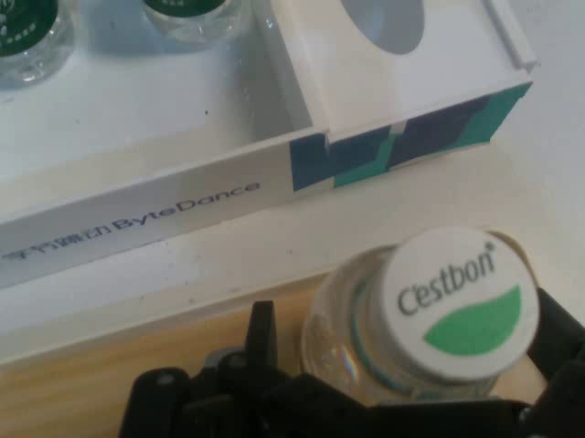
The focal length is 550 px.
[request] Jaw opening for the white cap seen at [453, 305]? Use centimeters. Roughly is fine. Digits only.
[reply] 4
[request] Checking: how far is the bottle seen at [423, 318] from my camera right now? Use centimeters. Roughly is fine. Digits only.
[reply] 12
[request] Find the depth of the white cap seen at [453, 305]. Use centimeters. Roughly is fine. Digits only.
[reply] 12
